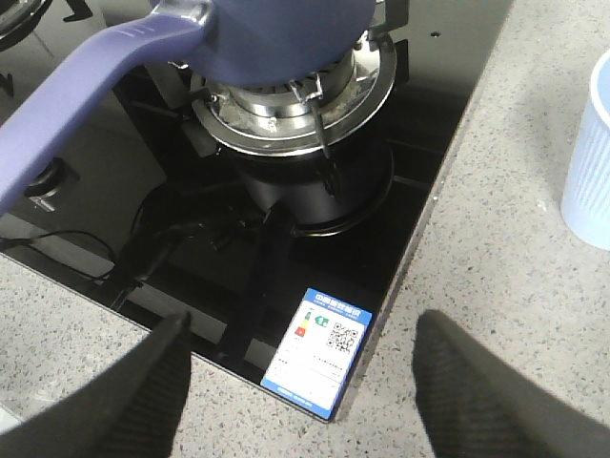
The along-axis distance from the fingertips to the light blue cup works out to 6 inches.
